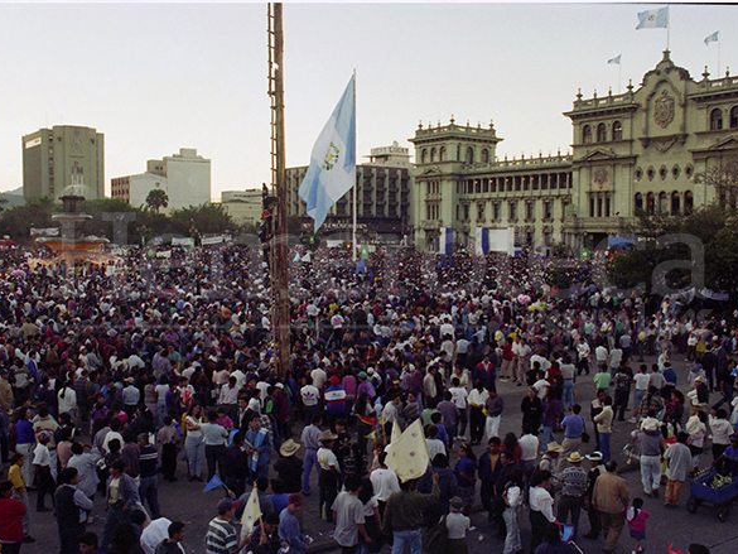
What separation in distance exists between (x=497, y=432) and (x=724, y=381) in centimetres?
598

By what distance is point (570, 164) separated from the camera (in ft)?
228

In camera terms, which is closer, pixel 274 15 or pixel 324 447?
pixel 324 447

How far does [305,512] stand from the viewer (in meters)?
8.87

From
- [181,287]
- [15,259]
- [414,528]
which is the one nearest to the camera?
[414,528]

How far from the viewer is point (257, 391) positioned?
10.7 m

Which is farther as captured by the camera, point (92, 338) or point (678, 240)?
point (678, 240)

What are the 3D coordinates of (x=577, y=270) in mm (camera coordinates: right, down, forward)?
(9700, -293, 31572)

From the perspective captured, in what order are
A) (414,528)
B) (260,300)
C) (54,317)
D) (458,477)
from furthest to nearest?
(260,300) → (54,317) → (458,477) → (414,528)

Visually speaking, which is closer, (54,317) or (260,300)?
(54,317)

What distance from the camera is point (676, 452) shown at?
8.93m

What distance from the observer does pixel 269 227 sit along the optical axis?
40.6ft

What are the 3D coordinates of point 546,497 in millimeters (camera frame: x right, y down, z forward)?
(1878, 2331, 7154)

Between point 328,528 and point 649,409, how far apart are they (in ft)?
16.3

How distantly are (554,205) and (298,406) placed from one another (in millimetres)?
62463

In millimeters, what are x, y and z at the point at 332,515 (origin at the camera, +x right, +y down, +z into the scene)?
(-462, 3012, 8554)

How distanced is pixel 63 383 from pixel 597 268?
28.2m

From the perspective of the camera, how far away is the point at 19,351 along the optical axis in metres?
13.7

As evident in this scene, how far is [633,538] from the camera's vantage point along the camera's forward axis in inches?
306

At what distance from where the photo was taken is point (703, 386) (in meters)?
11.1

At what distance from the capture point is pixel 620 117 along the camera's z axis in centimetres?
5836

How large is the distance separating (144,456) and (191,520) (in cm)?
111

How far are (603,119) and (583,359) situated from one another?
48.7 m
